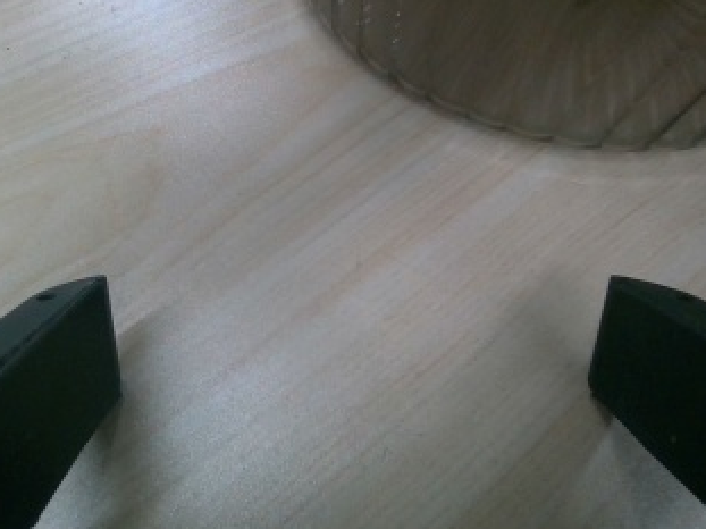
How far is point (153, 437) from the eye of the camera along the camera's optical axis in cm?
9.3

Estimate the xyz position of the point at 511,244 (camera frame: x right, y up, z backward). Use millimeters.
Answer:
(37, 5, -120)

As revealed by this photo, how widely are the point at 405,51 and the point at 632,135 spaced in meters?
0.060

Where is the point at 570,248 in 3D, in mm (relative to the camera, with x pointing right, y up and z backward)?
(51, 4, -121)

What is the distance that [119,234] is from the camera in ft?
0.365

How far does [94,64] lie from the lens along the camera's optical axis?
0.438ft

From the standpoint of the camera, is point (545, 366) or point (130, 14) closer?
point (545, 366)

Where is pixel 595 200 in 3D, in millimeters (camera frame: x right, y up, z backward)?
(59, 16, -127)

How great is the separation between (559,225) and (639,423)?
2.10 inches

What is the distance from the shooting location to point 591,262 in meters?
0.119

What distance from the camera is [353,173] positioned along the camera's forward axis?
12.5 centimetres

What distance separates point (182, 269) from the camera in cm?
10.9

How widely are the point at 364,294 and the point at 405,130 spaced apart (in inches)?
1.93

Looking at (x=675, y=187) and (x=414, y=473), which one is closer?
(x=414, y=473)

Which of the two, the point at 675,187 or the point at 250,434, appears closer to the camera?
the point at 250,434

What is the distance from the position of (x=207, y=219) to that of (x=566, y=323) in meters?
0.085

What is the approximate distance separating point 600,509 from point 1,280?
0.434 ft

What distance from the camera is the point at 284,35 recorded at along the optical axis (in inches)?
5.70

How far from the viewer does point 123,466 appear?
0.090m

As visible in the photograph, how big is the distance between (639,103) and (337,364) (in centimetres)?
9.1

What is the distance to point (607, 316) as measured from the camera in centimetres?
8.8
